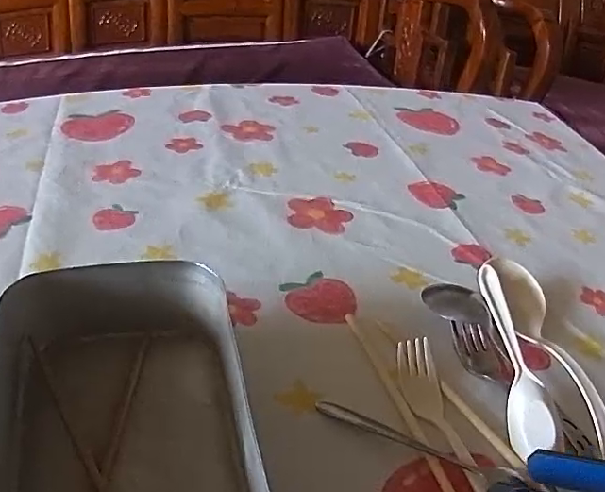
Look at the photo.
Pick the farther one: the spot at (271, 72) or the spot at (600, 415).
The spot at (271, 72), it's more distant.
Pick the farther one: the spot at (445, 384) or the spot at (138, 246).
The spot at (138, 246), it's more distant.
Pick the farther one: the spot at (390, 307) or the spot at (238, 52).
The spot at (238, 52), it's more distant.
